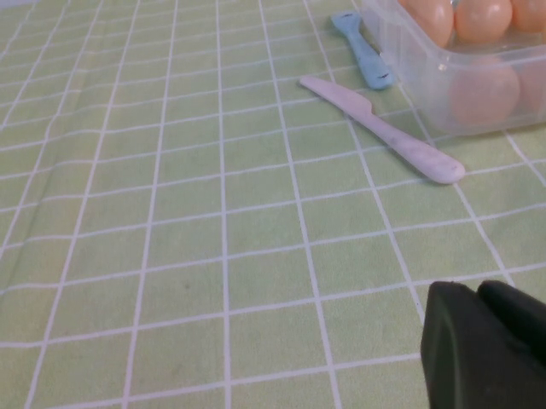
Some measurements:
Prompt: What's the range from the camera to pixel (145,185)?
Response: 35.0 centimeters

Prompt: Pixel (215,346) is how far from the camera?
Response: 25.0 centimeters

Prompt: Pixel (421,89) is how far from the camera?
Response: 34.6 centimeters

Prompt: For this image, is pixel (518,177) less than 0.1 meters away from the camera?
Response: No

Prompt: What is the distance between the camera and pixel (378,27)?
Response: 42.0 centimeters

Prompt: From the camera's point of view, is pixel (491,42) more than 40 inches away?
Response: No

